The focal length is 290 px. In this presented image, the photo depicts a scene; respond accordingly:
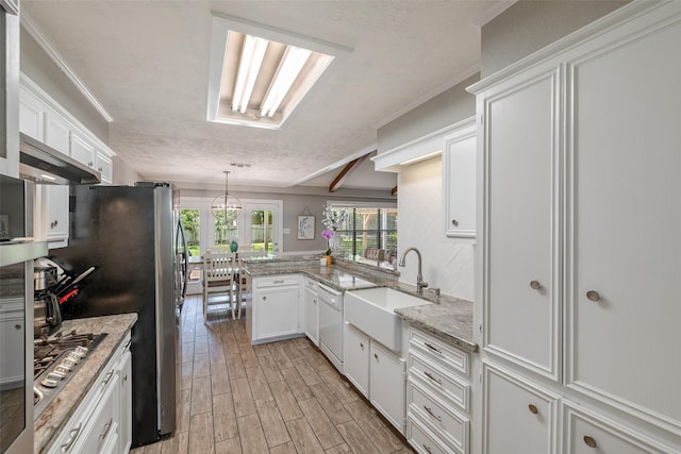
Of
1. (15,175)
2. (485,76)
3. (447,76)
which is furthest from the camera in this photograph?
(447,76)

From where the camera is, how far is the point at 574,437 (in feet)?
3.41

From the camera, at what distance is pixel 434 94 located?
216cm

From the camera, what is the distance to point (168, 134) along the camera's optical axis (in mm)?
3121

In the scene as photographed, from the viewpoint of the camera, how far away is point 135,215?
74.9 inches

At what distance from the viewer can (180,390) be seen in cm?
259

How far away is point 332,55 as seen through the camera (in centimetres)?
166

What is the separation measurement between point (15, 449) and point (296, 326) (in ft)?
10.7

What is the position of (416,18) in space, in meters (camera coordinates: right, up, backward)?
(0.37, 1.00, -1.40)

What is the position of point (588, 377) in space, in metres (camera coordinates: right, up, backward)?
(0.86, -0.52, -1.00)

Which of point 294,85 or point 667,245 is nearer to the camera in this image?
point 667,245

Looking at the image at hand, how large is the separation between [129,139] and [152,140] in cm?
23

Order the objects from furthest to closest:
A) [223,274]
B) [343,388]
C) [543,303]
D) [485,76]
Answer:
[223,274] > [343,388] > [485,76] > [543,303]

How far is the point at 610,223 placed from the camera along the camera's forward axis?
3.12 feet

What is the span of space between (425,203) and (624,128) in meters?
1.76

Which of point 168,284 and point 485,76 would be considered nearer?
point 485,76

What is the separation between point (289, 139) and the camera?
3.34m

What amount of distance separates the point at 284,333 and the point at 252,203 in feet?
13.3

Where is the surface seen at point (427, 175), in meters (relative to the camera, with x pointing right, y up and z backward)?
(0.80, 0.47, -2.66)

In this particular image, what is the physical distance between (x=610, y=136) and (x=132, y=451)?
118 inches

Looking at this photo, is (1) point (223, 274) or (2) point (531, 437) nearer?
(2) point (531, 437)

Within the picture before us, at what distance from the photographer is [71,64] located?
5.78 feet

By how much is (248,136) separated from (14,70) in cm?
272
